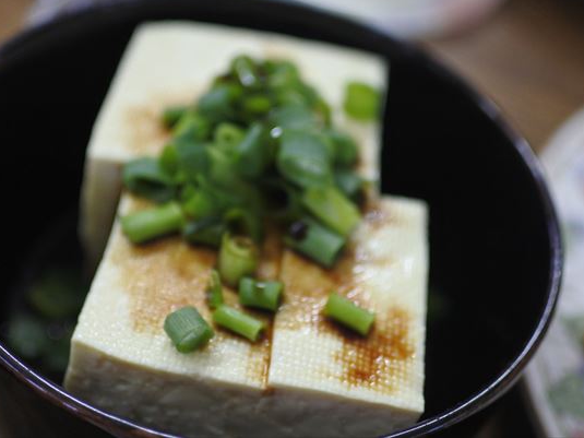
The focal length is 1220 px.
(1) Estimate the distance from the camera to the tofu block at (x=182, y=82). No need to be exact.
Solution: approximately 229 mm
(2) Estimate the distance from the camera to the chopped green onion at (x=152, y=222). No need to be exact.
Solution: approximately 199 mm
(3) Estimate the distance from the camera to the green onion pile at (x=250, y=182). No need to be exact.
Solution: approximately 204 mm
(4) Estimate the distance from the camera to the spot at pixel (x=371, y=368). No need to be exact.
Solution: approximately 188 mm
